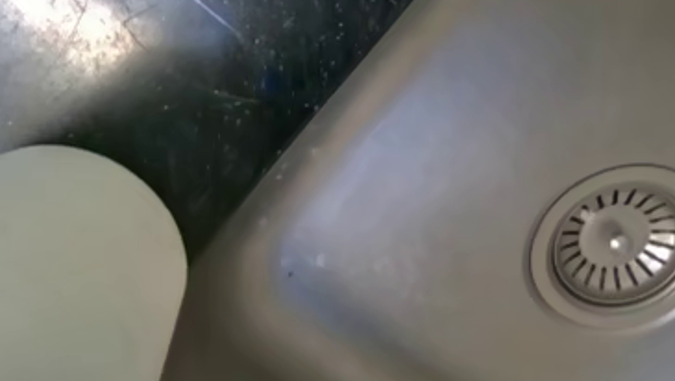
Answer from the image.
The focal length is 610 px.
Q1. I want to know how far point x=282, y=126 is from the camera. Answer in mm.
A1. Point x=282, y=126 sits about 146 mm away.

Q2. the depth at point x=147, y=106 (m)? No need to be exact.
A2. Point x=147, y=106 sits about 0.14 m away.

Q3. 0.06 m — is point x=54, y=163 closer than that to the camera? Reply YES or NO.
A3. NO

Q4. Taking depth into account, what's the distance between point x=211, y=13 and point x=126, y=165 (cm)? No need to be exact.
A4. About 4 cm apart.

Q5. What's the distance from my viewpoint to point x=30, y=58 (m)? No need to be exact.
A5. 0.14 m, roughly.

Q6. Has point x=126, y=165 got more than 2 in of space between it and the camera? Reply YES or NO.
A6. YES

